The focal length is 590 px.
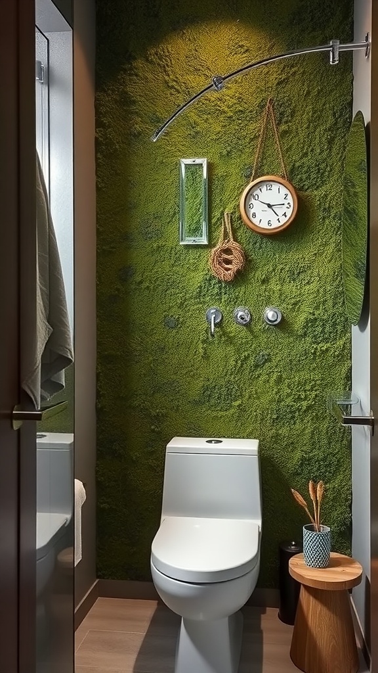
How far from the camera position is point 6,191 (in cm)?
112

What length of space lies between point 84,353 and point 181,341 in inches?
17.2

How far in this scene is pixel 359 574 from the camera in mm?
2146

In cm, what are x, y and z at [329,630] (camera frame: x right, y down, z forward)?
(50, 105, 212)

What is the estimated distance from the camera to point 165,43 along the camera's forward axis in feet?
8.79

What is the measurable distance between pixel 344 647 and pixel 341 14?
8.29ft

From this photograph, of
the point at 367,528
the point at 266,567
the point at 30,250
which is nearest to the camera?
the point at 30,250

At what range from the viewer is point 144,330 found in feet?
8.98

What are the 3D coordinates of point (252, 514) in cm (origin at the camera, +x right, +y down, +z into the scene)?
(26, 73, 244)

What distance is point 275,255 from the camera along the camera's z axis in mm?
2639

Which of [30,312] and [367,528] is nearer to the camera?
[30,312]

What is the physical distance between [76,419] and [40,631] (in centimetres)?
121

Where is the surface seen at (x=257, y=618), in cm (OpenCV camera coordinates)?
(29, 121, 255)

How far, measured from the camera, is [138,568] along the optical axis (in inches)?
108

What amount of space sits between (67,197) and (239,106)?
145 centimetres

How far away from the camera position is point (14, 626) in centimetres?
115

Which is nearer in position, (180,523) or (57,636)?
(57,636)

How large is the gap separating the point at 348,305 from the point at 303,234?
1.24ft

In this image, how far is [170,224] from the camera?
272cm

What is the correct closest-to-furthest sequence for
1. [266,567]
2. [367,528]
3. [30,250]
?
[30,250]
[367,528]
[266,567]

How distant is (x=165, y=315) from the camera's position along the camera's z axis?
2725 millimetres

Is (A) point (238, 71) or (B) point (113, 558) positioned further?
(B) point (113, 558)

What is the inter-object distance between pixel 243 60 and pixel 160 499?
2.01 metres
